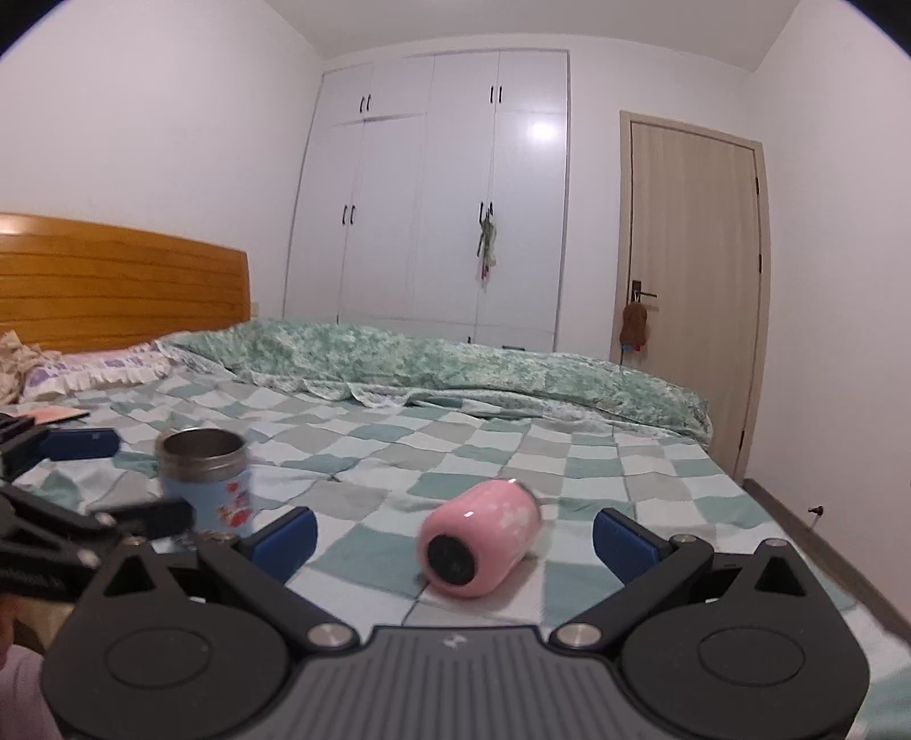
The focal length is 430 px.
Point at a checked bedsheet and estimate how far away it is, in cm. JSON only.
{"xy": [467, 444], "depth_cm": 78.9}
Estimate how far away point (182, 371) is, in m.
1.113
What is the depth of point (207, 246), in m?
1.736
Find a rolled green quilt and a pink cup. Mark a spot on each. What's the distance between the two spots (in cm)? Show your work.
Rolled green quilt: at (456, 365), depth ≈ 115.1 cm
Pink cup: at (481, 539), depth ≈ 30.8 cm
Difference across the image ≈ 21.8 cm
Depth difference = 115.1 - 30.8 = 84.3 cm
Total distance = √(difference across the image² + depth difference²) = √(21.8² + 84.3²) = 87.1 cm
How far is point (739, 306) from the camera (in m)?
1.918
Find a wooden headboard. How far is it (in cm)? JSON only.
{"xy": [114, 279], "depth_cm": 120.2}
